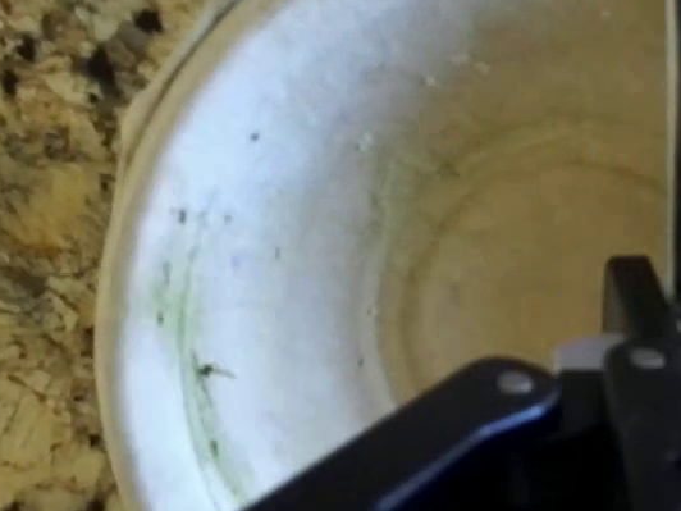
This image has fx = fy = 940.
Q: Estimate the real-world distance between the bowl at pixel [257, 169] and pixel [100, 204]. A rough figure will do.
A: 8 centimeters
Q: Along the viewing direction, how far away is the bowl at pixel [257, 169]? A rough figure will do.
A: 22 centimeters
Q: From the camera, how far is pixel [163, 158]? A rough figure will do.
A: 21 centimeters
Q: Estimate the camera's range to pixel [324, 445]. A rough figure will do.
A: 25 centimeters
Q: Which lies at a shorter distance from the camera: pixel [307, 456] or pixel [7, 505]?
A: pixel [307, 456]
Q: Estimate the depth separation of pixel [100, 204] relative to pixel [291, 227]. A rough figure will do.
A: 4 centimeters
